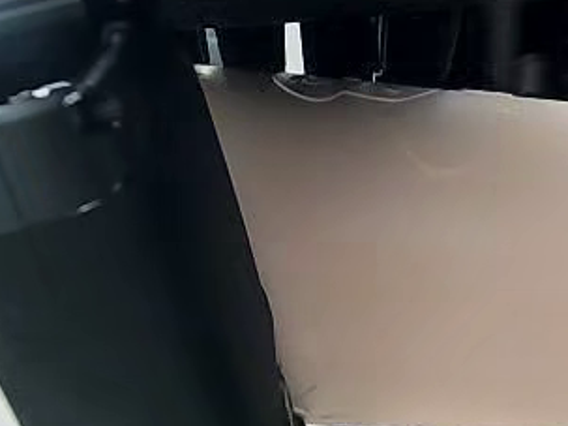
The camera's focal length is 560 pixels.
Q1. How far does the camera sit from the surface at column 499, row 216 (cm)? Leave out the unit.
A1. 9.6

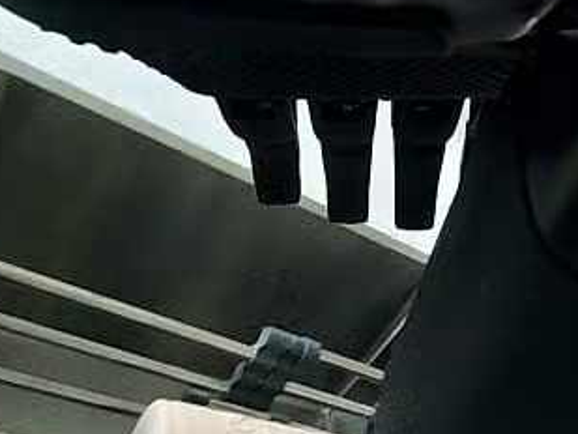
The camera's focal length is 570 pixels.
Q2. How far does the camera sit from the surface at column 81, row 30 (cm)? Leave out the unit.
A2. 6.7

